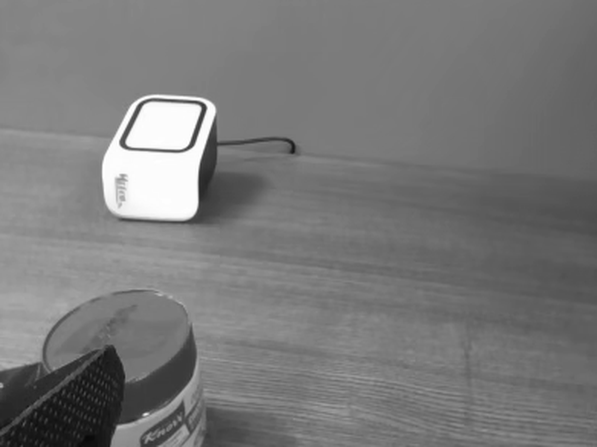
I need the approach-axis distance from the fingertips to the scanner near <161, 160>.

35.4 centimeters

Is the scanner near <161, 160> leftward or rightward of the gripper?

left

